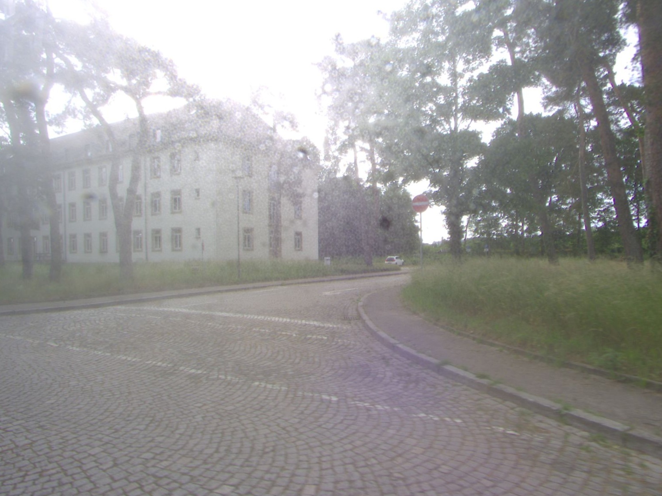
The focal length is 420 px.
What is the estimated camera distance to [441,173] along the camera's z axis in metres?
21.1

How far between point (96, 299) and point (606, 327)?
15.6 metres

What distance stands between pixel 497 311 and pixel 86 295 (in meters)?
14.5

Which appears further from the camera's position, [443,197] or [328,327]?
[443,197]

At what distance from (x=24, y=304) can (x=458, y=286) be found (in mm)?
13307

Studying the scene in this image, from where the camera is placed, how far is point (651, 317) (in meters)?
5.19

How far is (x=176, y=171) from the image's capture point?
141 feet

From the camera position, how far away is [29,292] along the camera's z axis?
607 inches

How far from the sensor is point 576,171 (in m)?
43.1

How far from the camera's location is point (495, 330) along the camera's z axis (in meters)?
7.12

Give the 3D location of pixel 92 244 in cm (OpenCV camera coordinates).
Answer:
(-2675, -33, 4900)

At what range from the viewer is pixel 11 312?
12.8m

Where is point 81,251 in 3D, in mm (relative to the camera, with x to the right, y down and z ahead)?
(-28638, 360, 50278)

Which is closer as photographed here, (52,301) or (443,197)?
(52,301)

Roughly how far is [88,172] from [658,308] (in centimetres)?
5572

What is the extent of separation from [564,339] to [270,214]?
134 ft

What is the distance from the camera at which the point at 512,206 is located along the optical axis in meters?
20.2

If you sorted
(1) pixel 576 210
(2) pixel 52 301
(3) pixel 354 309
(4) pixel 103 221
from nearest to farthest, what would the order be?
(3) pixel 354 309 → (2) pixel 52 301 → (1) pixel 576 210 → (4) pixel 103 221

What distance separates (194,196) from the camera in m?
40.6

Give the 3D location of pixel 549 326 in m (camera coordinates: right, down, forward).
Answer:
(3.37, 1.16, 6.36)

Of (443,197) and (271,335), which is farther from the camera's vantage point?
(443,197)

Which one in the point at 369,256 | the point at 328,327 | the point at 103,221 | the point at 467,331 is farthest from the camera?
the point at 103,221

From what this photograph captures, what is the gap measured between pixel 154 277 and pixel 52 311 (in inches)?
245
